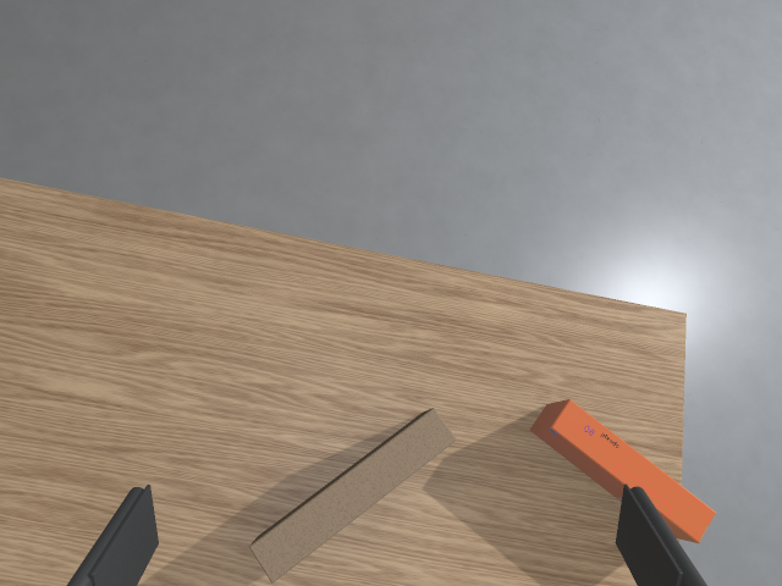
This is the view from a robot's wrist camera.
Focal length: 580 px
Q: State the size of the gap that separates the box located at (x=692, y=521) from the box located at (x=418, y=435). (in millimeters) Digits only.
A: 66
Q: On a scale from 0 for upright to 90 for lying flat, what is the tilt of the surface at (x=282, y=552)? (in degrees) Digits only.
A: 90
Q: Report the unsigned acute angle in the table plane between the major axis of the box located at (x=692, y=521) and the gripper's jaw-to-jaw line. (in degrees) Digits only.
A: 38
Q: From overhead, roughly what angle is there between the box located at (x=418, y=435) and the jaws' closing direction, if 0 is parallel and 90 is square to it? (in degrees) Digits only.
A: 36
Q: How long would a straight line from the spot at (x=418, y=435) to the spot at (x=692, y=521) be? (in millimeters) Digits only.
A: 192
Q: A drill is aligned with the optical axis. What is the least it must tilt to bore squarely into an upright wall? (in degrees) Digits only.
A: 74
